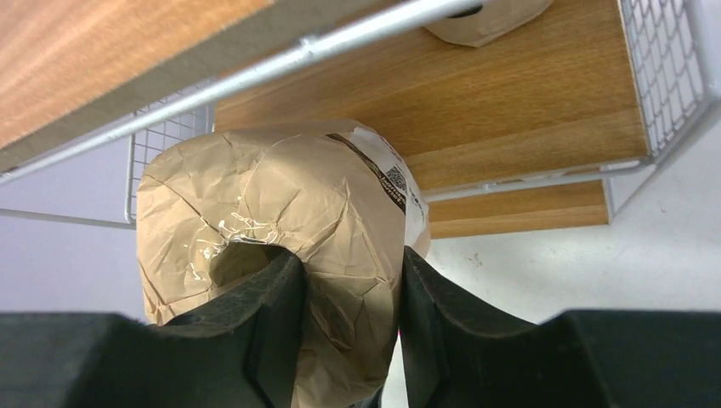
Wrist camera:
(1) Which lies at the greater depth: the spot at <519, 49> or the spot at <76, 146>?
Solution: The spot at <519, 49>
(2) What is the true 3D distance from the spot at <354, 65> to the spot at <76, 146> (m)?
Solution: 0.180 m
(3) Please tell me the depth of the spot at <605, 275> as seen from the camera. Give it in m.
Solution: 0.367 m
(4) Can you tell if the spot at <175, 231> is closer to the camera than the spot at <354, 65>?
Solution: Yes
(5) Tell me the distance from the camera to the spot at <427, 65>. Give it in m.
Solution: 0.216 m
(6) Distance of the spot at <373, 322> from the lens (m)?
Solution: 0.113 m
